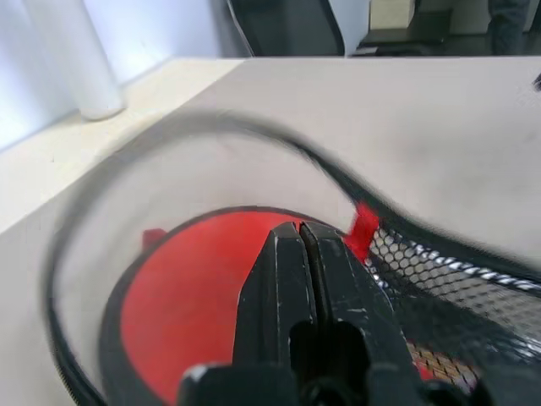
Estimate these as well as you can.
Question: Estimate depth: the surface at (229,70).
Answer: About 65 cm

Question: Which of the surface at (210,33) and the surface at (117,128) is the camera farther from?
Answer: The surface at (210,33)

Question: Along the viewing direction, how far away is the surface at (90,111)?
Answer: About 53 cm

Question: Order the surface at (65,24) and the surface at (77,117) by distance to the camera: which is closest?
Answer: The surface at (65,24)

